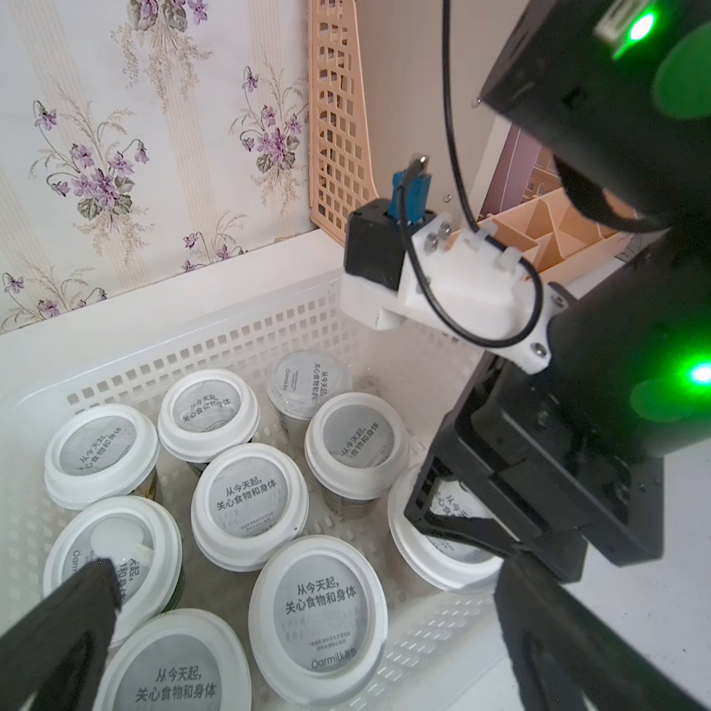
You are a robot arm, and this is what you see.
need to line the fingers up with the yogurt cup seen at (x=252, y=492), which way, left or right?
left
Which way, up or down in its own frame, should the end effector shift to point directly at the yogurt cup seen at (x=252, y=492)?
down
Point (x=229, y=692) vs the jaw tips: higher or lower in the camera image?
lower
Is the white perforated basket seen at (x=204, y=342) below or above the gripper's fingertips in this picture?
above
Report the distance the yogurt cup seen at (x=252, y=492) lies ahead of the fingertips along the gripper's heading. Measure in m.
0.120 metres
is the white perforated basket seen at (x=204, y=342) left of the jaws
yes
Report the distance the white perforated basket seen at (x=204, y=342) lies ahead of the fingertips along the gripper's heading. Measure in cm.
22.7 centimetres
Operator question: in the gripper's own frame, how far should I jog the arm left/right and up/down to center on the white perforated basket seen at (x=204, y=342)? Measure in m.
left by 0.085 metres and down by 0.051 metres
